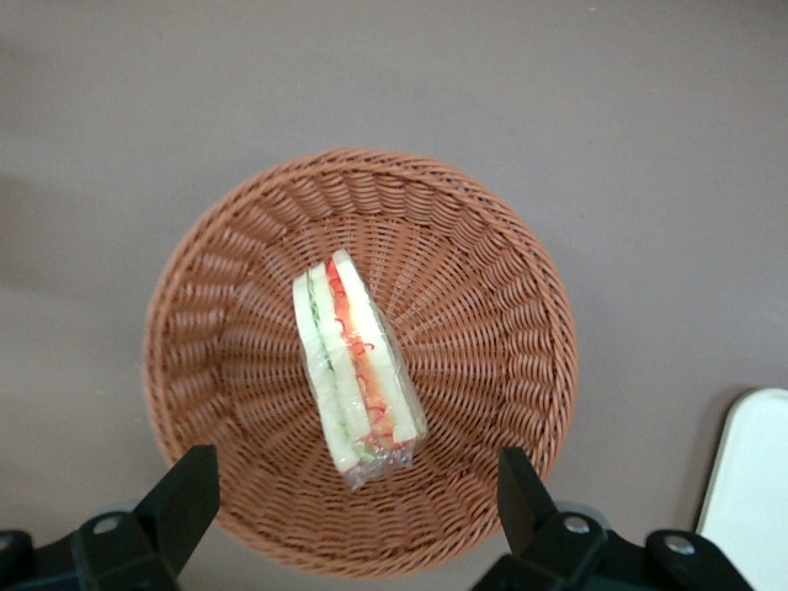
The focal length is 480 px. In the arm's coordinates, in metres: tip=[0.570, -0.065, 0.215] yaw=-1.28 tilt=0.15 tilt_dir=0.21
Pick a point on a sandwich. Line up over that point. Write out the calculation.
Sandwich: at (355, 371)
Spot straight below the gripper: (372, 395)
Gap right in the picture ≈ -0.010 m
Gap up in the picture ≈ 0.011 m
Picture right, in the arm's axes = (cos(yaw), sin(yaw)) = (cos(-1.28), sin(-1.28)) = (0.287, -0.958)
Picture up, in the arm's axes = (-sin(yaw), cos(yaw)) = (0.958, 0.287)
Move = gap right × picture right + gap up × picture up = -0.010 × (0.287, -0.958) + 0.011 × (0.958, 0.287) = (0.008, 0.013) m
Goal = tip + move = (0.570, -0.065) + (0.008, 0.013) = (0.578, -0.052) m
Length of the move = √(0.008² + 0.013²) = 0.015 m
Lined up before moving (within 0.02 m)? 0.015 < 0.02, so yes
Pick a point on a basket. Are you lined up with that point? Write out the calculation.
Basket: at (235, 259)
Spot straight below the gripper: (372, 395)
Gap right in the picture ≈ -0.101 m
Gap up in the picture ≈ 0.081 m
Picture right, in the arm's axes = (cos(yaw), sin(yaw)) = (cos(-1.28), sin(-1.28)) = (0.287, -0.958)
Picture up, in the arm's axes = (-sin(yaw), cos(yaw)) = (0.958, 0.287)
Move = gap right × picture right + gap up × picture up = -0.101 × (0.287, -0.958) + 0.081 × (0.958, 0.287) = (0.049, 0.120) m
Goal = tip + move = (0.570, -0.065) + (0.049, 0.120) = (0.619, 0.055) m
Length of the move = √(0.049² + 0.120²) = 0.130 m
Lined up (within 0.02 m)? 0.130 ≥ 0.02, so no
